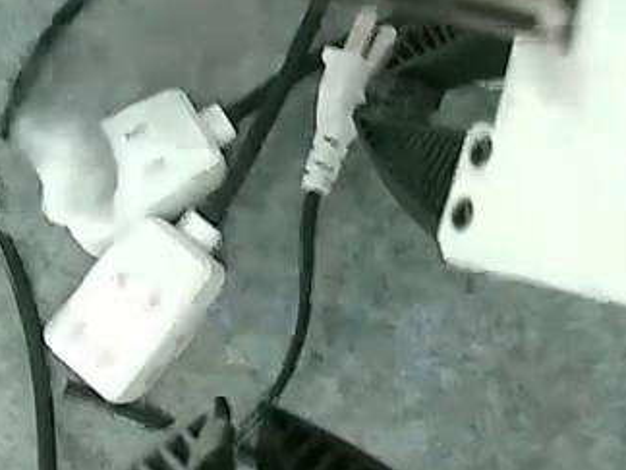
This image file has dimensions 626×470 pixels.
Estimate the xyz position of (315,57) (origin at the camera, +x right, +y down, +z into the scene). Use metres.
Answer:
(0.001, -0.055, 0.271)

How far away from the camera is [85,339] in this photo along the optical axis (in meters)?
0.249

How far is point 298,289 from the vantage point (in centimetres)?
25.9

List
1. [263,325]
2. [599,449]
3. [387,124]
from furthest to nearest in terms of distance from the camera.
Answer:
1. [263,325]
2. [599,449]
3. [387,124]

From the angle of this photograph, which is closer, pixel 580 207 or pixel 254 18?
pixel 580 207

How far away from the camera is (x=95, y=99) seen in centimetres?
28.3

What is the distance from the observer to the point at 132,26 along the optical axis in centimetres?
28.6

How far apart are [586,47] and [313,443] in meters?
0.064

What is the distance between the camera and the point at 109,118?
10.23 inches

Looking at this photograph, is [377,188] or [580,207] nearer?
[580,207]

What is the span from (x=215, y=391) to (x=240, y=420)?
11mm

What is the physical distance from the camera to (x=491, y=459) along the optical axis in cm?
24.1

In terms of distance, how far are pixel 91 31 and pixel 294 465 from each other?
21.3 centimetres

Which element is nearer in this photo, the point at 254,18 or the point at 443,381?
the point at 443,381

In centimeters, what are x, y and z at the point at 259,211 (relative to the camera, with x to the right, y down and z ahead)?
(-1.6, -0.7, 26.6)

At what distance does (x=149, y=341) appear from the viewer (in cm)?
24.5

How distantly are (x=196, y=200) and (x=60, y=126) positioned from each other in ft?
0.180

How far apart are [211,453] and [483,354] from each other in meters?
0.149

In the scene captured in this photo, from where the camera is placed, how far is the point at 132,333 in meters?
0.247

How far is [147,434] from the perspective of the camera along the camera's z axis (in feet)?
0.852

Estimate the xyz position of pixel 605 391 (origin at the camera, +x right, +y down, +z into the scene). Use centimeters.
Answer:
(8.1, 4.3, 23.9)

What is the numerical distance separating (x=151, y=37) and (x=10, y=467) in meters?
0.141

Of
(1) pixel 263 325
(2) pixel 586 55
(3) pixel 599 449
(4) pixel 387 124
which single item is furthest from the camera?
(1) pixel 263 325
